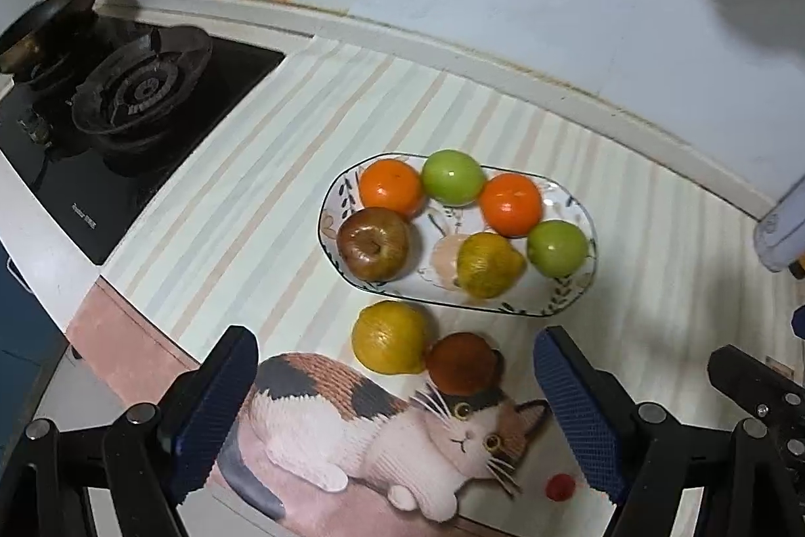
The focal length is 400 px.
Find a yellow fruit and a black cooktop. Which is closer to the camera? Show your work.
Yellow fruit: at (389, 336), depth ~ 29.9 cm
Black cooktop: at (100, 123), depth ~ 46.5 cm
Compare the depths: 29.9 < 46.5
Closer to the camera: yellow fruit
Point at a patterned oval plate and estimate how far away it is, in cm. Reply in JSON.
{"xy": [440, 227], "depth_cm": 40.3}
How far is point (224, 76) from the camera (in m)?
0.54
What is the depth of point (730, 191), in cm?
41.6
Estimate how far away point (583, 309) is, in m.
0.36
